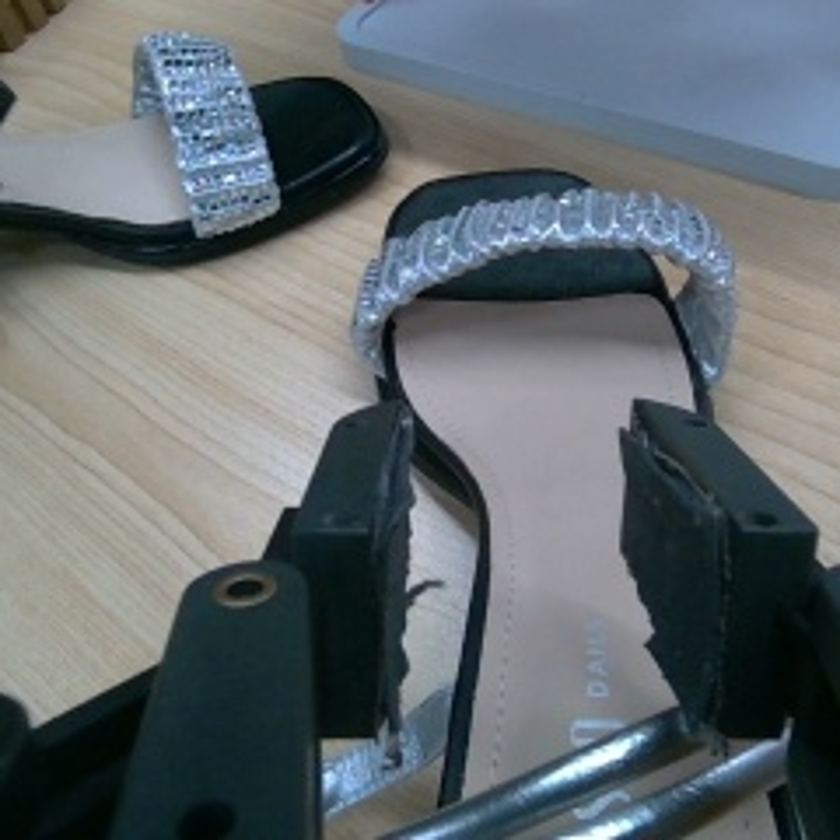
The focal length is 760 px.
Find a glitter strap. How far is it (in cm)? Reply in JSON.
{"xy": [190, 78], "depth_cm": 26.0}
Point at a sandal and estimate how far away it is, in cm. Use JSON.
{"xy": [540, 334], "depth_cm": 20.7}
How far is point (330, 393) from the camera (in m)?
0.23
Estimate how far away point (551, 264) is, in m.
0.22
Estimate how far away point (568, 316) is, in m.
0.21
